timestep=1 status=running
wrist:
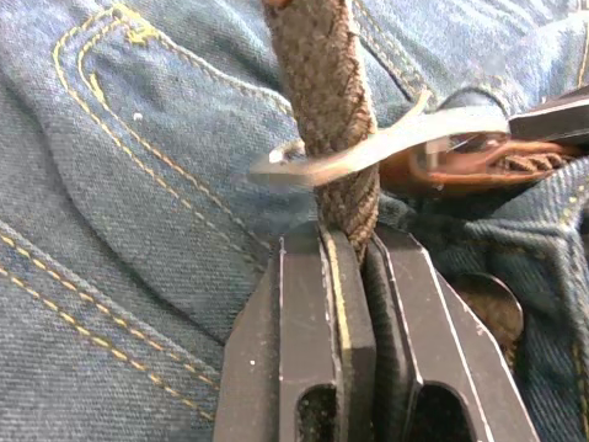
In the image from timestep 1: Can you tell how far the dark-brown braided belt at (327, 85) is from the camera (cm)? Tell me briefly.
The depth is 7 centimeters.
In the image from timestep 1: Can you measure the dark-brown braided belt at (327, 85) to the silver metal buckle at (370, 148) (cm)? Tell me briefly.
Estimated: 1 centimeter.
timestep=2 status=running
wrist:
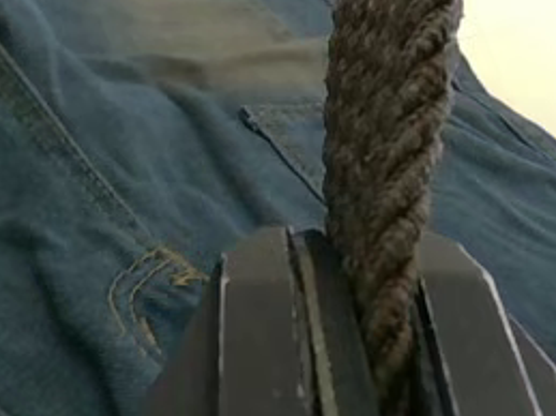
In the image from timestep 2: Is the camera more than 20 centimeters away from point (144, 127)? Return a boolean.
True
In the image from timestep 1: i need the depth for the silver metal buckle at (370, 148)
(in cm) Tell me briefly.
It's 7 centimeters away.
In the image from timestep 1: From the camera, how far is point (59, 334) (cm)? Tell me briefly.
Depth: 9 centimeters.
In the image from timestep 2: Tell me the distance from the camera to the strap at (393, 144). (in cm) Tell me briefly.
I'd estimate 7 centimeters.
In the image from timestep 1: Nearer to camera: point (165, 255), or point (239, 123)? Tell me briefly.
Point (165, 255).
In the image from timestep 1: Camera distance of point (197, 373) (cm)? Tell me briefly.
9 centimeters, roughly.
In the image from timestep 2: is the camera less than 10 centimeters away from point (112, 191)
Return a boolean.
False
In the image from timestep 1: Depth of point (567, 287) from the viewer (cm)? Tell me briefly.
Approximately 8 centimeters.
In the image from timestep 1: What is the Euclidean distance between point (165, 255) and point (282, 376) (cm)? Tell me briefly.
Estimated: 5 centimeters.
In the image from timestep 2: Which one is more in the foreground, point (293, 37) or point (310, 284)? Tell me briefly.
Point (310, 284) is closest.
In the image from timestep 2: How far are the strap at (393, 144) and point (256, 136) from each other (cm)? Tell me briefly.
About 27 centimeters, straight-line.
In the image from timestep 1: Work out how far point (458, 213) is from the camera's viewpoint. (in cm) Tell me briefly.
Roughly 10 centimeters from the viewpoint.
